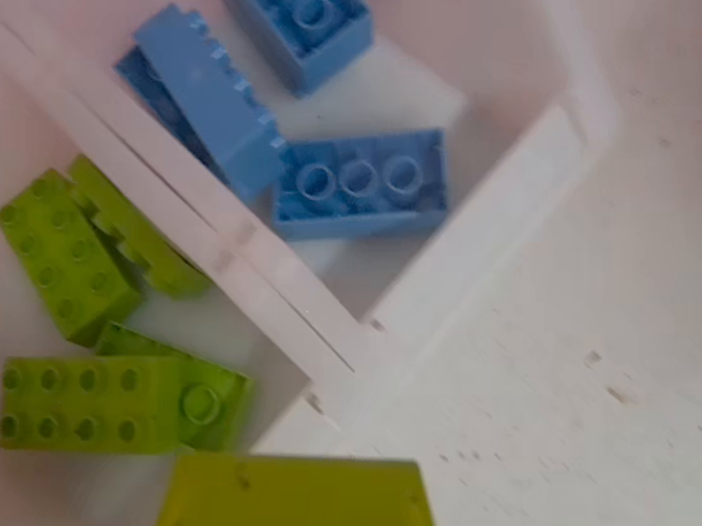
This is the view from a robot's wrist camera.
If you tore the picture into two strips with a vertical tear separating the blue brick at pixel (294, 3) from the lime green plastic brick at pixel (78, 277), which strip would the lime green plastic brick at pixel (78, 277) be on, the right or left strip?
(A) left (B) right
A

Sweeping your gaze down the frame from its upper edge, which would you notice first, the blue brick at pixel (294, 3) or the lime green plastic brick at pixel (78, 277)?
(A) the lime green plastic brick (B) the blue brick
B

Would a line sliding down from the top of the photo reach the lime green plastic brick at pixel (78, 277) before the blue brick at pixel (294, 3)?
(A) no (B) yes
A

